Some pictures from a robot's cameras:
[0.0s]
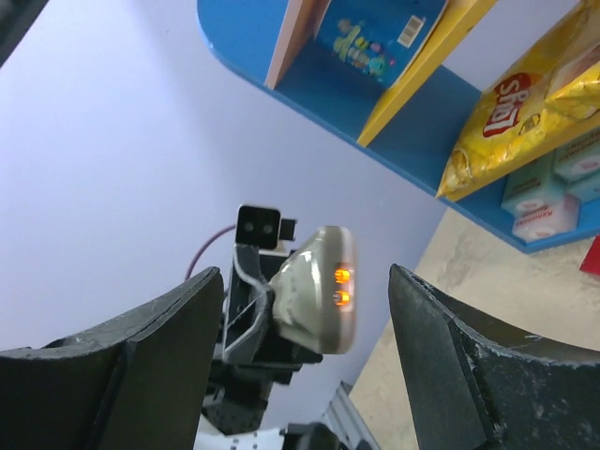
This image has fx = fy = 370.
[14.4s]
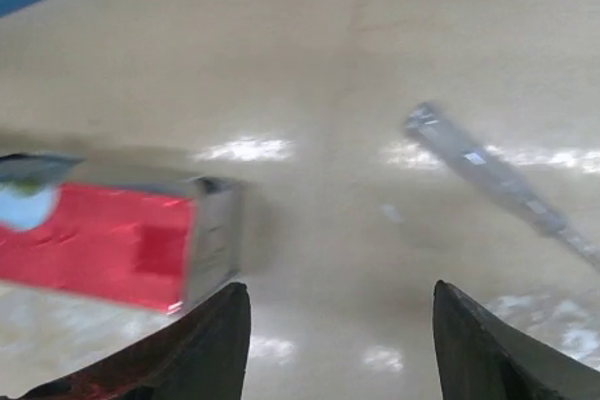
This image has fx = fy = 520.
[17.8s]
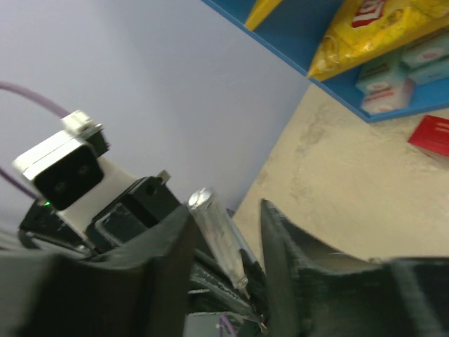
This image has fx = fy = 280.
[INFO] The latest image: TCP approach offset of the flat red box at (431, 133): 0.157 m
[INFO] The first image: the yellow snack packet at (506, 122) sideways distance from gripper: right: 0.205 m
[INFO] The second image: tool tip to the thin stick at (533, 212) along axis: 0.053 m
